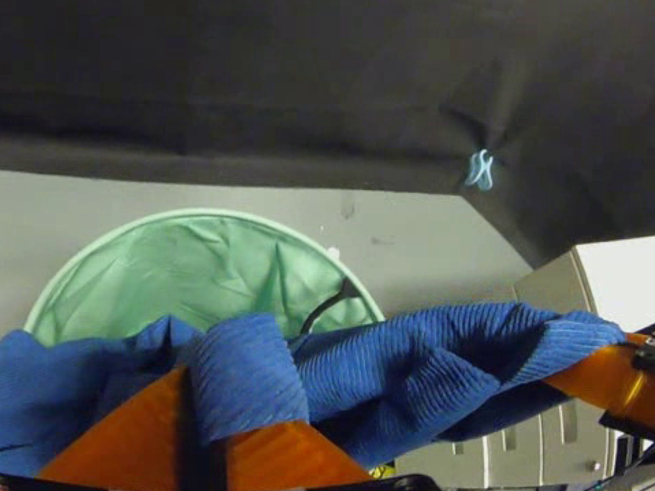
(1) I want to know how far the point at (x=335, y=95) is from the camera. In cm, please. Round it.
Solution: ~81cm
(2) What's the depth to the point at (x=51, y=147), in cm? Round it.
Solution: ~72cm
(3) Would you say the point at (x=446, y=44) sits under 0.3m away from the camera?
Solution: nope
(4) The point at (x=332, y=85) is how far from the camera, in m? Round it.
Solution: ~0.78m
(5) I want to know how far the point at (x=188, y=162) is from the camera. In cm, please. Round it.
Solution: ~88cm
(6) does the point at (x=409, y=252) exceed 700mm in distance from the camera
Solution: yep
